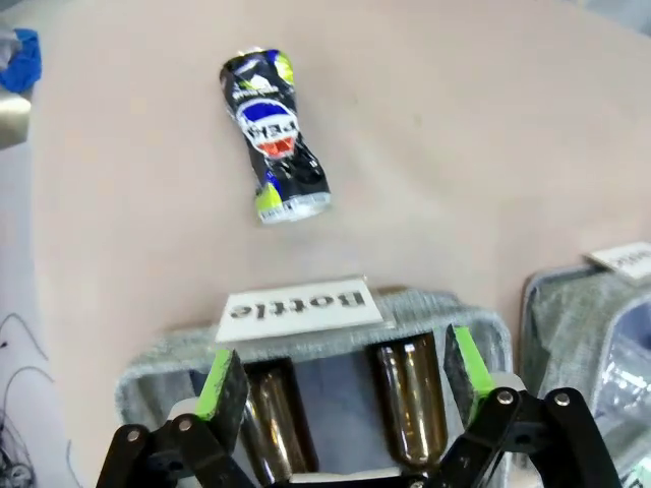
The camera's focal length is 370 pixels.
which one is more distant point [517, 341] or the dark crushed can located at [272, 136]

point [517, 341]

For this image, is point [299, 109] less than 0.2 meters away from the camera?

no

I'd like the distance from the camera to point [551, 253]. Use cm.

33.3 centimeters

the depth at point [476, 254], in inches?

12.7 inches

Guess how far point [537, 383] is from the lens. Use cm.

27.4 centimeters

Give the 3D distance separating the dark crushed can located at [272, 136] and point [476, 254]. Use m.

0.209 meters

